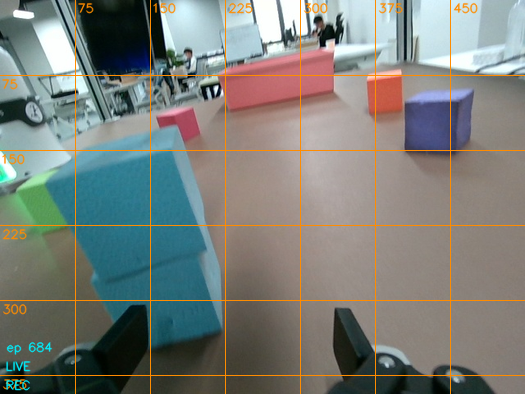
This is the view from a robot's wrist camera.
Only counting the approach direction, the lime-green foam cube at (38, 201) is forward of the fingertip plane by 215 mm.
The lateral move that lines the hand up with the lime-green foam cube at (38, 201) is 253 mm left.
